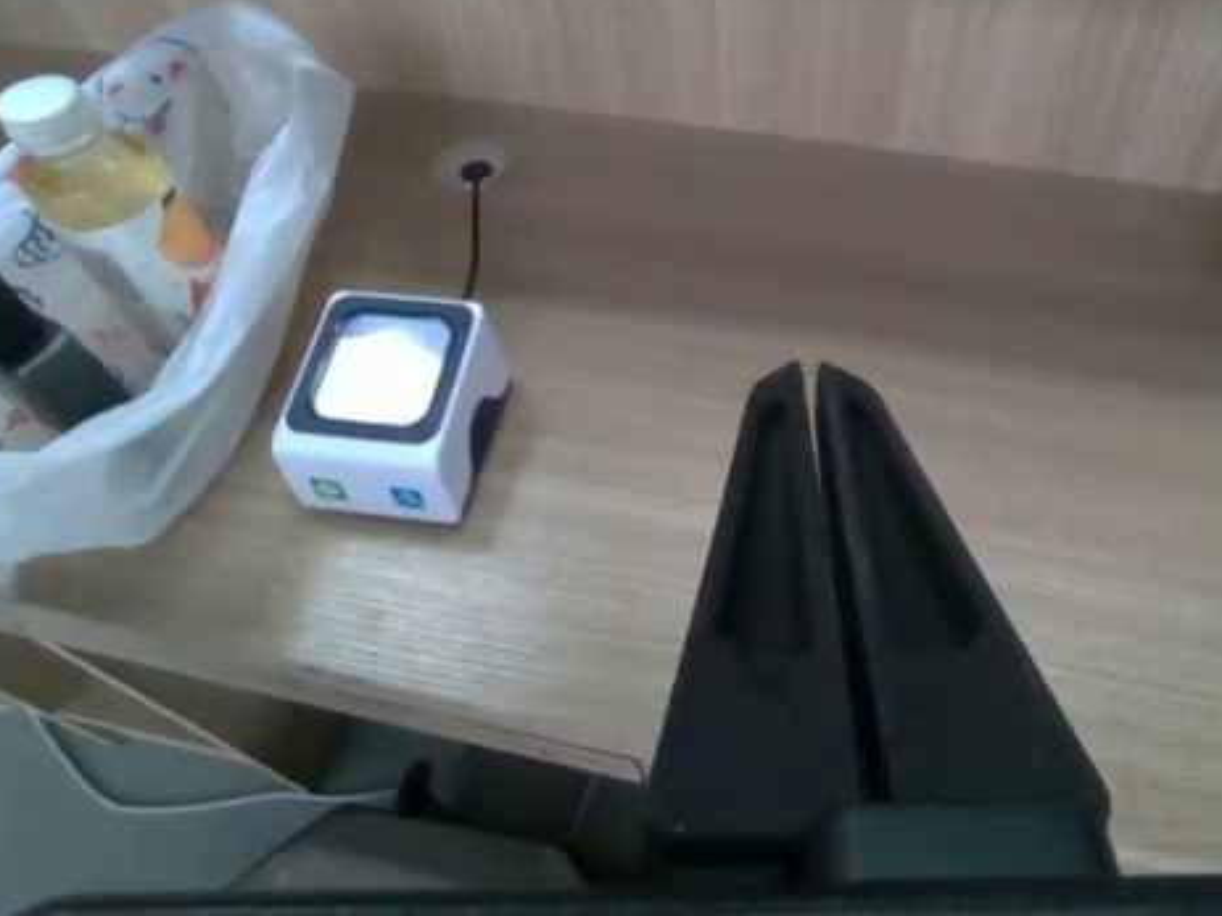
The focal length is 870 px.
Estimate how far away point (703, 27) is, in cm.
58.4
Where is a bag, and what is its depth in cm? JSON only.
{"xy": [223, 85], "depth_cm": 53.3}
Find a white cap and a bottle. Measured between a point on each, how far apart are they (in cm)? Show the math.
White cap: pixel (46, 114), depth ≈ 40.9 cm
Bottle: pixel (93, 175), depth ≈ 43.2 cm
Gap in the image plane ≈ 2.3 cm
Depth gap = 43.2 − 40.9 = 2.3 cm
Total distance = √(gap in the image plane² + depth gap²) = √(2.3² + 2.3²) = 3.3 cm
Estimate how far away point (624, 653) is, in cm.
41.5
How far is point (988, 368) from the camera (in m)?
0.531
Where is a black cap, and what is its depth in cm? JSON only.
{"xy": [1, 333], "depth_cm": 41.5}
